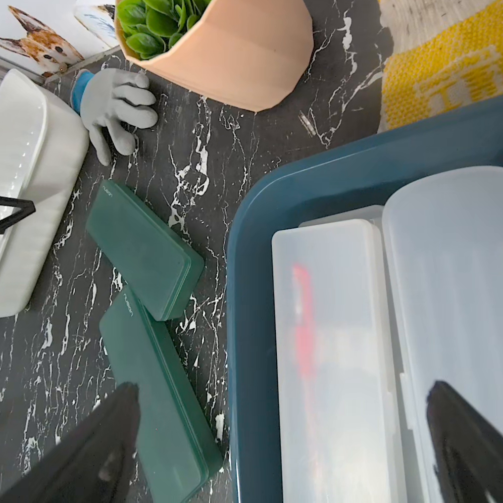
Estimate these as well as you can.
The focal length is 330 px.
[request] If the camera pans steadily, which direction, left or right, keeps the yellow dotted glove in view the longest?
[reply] Right.
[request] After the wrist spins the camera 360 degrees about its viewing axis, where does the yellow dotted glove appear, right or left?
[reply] Right.
